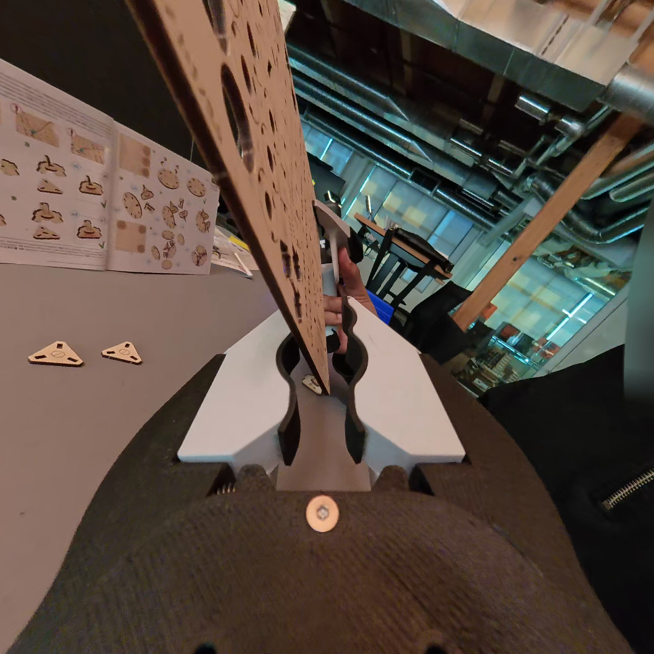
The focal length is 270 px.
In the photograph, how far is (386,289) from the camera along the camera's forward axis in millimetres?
2706

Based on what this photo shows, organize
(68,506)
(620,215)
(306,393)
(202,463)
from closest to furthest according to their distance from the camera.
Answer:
(202,463)
(68,506)
(306,393)
(620,215)

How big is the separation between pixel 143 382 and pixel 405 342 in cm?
23.4

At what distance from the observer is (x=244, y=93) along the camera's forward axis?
61mm

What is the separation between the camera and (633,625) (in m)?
0.17

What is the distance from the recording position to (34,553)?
0.12 meters

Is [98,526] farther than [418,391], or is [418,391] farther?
[418,391]

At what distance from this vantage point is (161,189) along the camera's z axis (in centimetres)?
37.9

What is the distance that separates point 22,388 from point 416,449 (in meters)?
0.25

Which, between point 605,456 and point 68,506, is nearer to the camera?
point 68,506

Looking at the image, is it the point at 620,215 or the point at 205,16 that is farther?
the point at 620,215

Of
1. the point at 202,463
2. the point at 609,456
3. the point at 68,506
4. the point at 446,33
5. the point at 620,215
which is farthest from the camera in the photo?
the point at 620,215

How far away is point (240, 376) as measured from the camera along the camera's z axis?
8.5 centimetres

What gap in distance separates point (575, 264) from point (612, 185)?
2919mm

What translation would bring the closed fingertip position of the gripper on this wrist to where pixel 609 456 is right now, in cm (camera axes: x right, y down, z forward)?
(24.6, 12.7, 8.6)

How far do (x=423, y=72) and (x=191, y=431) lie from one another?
193.24 inches

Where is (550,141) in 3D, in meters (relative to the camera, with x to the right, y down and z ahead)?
(2.606, -2.158, 3.193)

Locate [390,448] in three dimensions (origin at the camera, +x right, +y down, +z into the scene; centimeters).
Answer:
(1.5, 2.9, 6.6)

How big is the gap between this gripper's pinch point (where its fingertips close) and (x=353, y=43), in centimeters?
549.4

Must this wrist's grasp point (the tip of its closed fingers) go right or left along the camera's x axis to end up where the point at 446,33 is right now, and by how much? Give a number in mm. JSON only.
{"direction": "right", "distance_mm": 945}

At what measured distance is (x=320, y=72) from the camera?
453.6 cm

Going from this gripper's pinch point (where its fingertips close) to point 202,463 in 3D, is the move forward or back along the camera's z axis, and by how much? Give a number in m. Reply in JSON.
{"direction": "back", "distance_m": 0.090}

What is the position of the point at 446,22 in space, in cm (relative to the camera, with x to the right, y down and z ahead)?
(91.2, -232.7, 209.6)

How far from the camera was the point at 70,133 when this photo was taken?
277mm

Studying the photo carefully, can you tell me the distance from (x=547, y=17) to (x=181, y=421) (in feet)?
10.48

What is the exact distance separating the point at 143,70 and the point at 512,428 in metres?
0.62

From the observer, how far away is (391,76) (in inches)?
161.41
